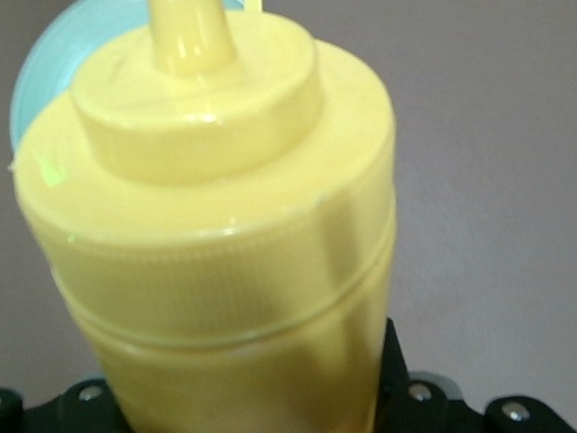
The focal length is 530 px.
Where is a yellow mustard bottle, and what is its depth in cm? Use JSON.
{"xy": [221, 234], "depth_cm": 6.4}
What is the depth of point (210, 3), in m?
0.075
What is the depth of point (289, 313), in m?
0.074
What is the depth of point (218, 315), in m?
0.070
